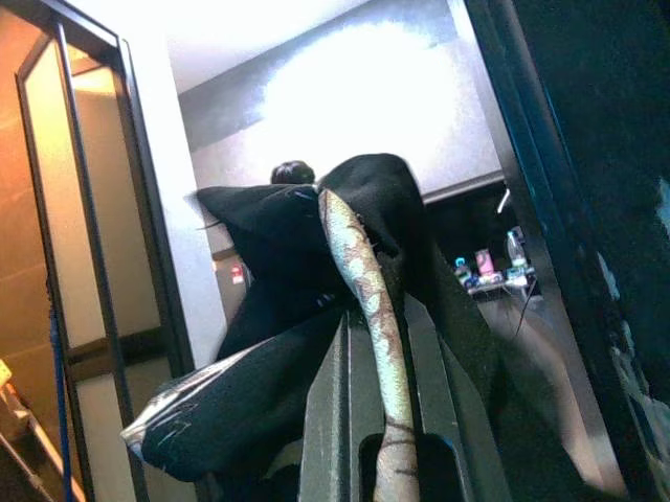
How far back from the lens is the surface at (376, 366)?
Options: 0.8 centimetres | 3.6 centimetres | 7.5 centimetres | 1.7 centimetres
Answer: 7.5 centimetres
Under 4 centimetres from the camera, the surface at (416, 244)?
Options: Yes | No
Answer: No
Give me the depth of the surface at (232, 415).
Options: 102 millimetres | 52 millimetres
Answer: 102 millimetres
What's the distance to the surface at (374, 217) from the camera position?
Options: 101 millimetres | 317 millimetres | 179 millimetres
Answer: 101 millimetres
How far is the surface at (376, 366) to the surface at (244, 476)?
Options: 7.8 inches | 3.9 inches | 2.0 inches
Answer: 2.0 inches
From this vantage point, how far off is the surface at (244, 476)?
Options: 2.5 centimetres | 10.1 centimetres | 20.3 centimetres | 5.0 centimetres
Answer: 10.1 centimetres
